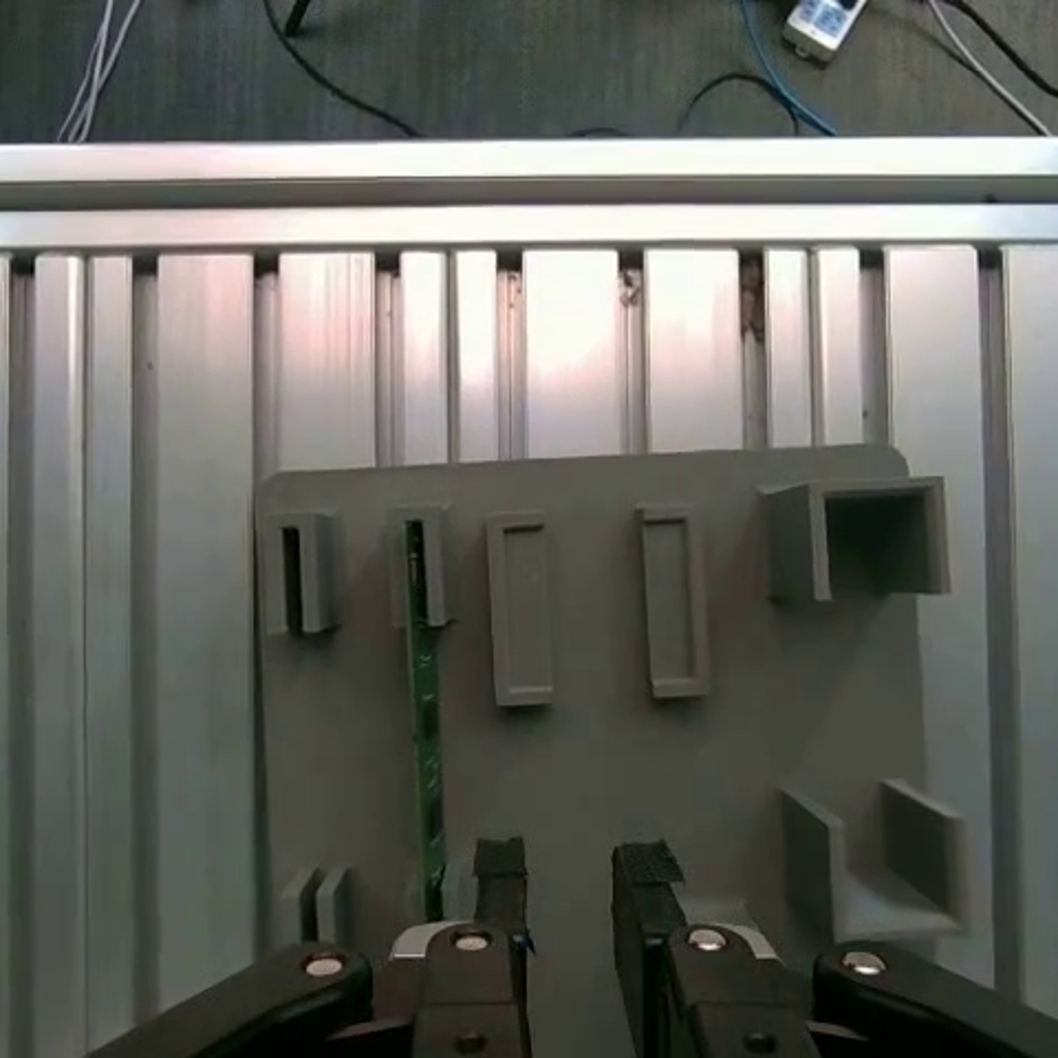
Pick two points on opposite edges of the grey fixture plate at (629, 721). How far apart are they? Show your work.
Real size ≈ 20.5 cm
Opposite edges: (267, 770), (921, 741)
Size in pixels = sqrt((921 - 267)^2 + (770 - 741)^2) = 655 px
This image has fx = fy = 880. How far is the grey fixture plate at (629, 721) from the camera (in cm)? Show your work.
Distance from the camera = focal length * real size / size in pixels = 880 * 20.5 / 655 = 27.5 cm
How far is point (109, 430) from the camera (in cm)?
28.4
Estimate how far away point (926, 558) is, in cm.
23.9
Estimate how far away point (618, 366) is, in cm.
28.5
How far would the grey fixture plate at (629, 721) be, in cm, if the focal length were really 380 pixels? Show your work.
Distance from the camera = focal length * real size / size in pixels = 380 * 20.5 / 655 = 11.9 cm
